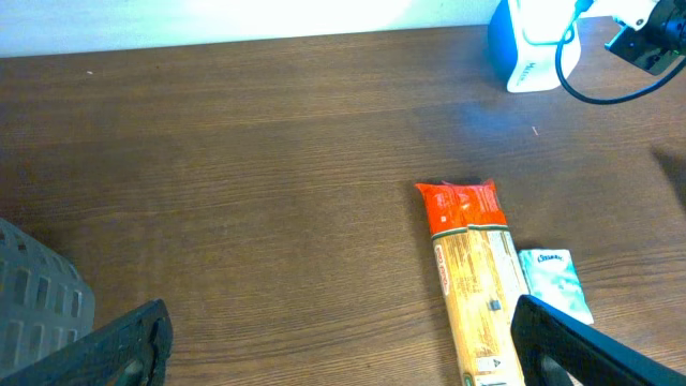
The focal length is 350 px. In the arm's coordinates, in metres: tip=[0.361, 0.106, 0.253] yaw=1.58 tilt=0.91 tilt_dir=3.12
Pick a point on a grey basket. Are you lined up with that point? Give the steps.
Grey basket: at (46, 295)
Where the gripper would land if lowered straight down: (329, 351)
Error right in the picture ≈ -0.214 m
Error up in the picture ≈ 0.032 m
Picture right, in the arm's axes = (cos(yaw), sin(yaw)) = (cos(1.58), sin(1.58)) = (-0.009, 1.000)
Picture up, in the arm's axes = (-sin(yaw), cos(yaw)) = (-1.000, -0.009)
Move = error right * picture right + error up * picture up = -0.214 * (-0.009, 1.000) + 0.032 * (-1.000, -0.009) = (-0.030, -0.214) m
Goal = tip + move = (0.361, 0.106) + (-0.030, -0.214) = (0.331, -0.108) m
Length of the move = sqrt((-0.030)^2 + (-0.214)^2) = 0.216 m
Lined up (within 0.02 m)? 0.216 >= 0.02, so no
